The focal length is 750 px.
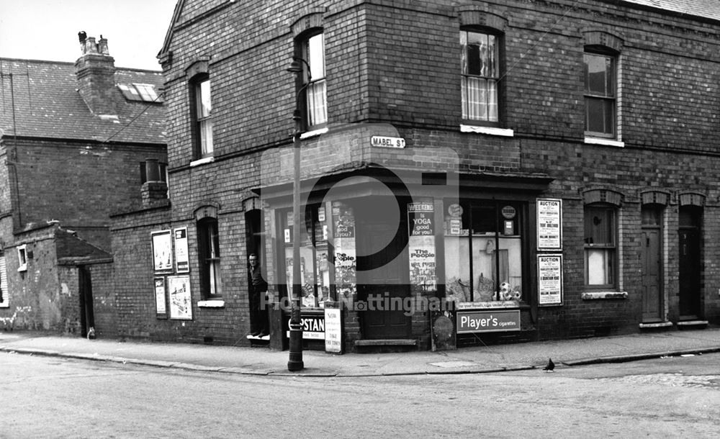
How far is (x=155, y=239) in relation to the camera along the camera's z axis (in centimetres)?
2050

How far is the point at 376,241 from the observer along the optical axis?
14.9m

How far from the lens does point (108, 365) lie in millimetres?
16203

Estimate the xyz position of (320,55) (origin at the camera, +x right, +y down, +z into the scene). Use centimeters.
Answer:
(-82, -343, 1573)

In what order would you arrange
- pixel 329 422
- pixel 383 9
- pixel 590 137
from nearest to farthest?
pixel 329 422, pixel 383 9, pixel 590 137

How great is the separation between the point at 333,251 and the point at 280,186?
1968mm

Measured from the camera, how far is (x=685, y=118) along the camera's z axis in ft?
60.3

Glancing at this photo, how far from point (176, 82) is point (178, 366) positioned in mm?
8002

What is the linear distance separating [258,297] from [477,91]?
6.85 m

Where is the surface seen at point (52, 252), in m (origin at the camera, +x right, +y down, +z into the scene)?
(-10.12, 1.08, 24.81)

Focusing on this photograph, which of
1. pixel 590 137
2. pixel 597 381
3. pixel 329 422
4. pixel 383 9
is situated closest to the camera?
pixel 329 422

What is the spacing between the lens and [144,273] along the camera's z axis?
20969mm

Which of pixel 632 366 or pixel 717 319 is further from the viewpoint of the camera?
pixel 717 319

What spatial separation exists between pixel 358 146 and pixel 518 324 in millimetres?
5103

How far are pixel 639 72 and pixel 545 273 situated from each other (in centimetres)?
542

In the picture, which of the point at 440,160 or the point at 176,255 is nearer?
the point at 440,160

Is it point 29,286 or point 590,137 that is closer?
point 590,137

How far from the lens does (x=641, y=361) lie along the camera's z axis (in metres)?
13.5

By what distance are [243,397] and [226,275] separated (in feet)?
27.1

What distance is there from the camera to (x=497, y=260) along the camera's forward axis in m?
15.9

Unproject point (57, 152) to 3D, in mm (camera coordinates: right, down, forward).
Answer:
(-10935, -2411, 27328)

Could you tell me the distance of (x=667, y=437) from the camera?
7.25 m

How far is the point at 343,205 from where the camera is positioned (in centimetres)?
1495
